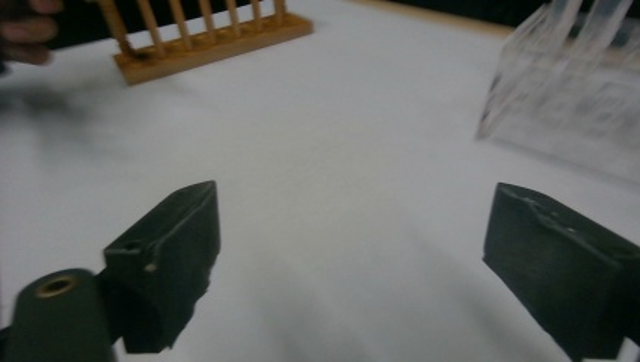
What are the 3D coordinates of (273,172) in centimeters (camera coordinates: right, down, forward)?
(-3.2, -0.5, 22.9)

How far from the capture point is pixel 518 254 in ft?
0.260

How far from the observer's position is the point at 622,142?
196 mm

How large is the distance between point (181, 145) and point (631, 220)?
296 millimetres

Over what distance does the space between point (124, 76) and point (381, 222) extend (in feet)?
1.030

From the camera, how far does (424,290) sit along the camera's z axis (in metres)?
0.157

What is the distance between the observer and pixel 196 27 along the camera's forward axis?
0.478 m

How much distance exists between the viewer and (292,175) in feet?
0.741

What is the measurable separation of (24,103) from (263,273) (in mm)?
340

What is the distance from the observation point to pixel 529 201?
0.077 metres

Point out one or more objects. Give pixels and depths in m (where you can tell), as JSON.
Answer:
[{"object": "wooden rack", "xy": [210, 35], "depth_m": 0.382}, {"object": "clear rack", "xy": [574, 97]}]

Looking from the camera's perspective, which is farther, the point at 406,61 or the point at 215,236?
the point at 406,61

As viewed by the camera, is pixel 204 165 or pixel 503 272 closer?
pixel 503 272

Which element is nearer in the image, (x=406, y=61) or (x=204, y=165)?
(x=204, y=165)

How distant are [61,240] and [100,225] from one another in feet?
0.070

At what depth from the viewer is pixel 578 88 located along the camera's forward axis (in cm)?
19.3

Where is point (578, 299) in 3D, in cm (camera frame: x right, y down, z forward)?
(5.2, 2.4, 6.5)

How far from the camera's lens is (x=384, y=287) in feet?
0.523
